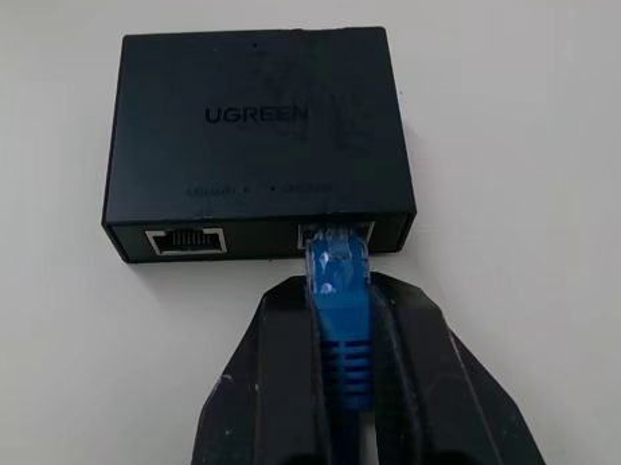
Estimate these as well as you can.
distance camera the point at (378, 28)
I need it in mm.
Approximately 117 millimeters
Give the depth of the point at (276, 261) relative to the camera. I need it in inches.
Approximately 4.5 inches
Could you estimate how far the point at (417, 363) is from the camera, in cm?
Approximately 6.6 centimeters
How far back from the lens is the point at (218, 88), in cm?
Approximately 10.8 centimeters
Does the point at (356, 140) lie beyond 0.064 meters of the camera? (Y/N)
Y
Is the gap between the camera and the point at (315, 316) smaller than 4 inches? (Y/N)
Y
